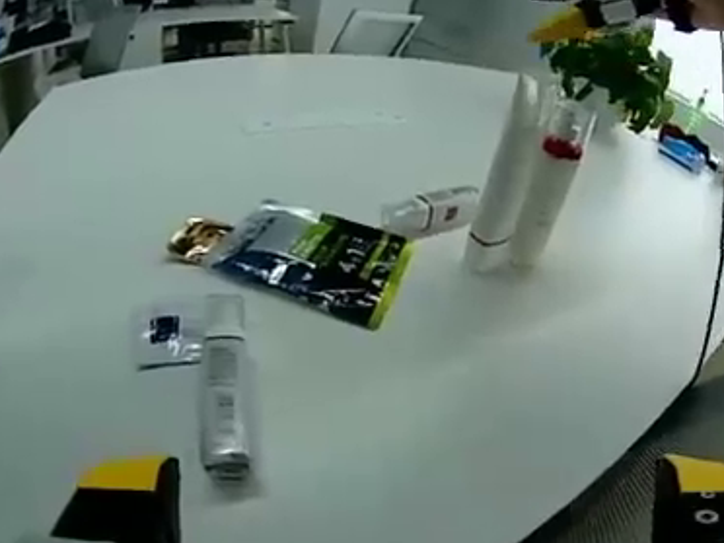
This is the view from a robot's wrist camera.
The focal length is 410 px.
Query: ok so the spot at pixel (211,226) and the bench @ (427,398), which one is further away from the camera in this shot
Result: the spot at pixel (211,226)
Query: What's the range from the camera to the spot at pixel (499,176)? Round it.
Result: Close to 31cm.
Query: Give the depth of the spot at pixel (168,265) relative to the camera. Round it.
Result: Roughly 33cm from the viewpoint.
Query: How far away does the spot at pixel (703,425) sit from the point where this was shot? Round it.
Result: Its depth is about 24cm.
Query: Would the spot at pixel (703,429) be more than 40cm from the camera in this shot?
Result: Nope
